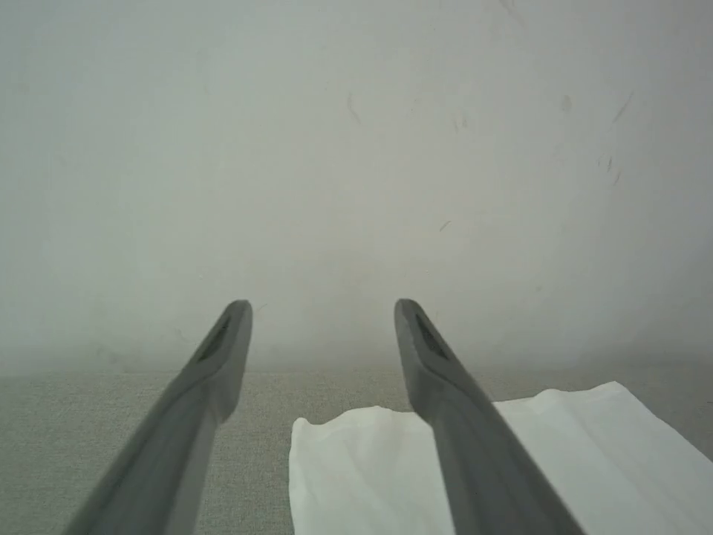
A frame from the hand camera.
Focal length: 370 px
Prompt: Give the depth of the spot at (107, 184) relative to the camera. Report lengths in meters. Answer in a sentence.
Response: From the lens, the spot at (107, 184) is about 0.330 m away.

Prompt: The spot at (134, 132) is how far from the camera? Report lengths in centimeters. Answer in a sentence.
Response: The z-distance from the camera to the spot at (134, 132) is 30.8 cm.

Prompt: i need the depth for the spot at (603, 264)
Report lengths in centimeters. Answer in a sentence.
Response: The spot at (603, 264) appears at a camera distance of 46.4 cm.

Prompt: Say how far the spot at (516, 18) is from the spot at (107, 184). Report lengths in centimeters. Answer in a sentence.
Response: The Euclidean distance from the spot at (516, 18) to the spot at (107, 184) measures 39.1 cm.

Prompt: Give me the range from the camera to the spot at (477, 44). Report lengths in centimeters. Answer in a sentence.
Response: The distance between the lens and the spot at (477, 44) is 30.5 cm.

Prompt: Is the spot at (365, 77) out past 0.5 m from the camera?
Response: no

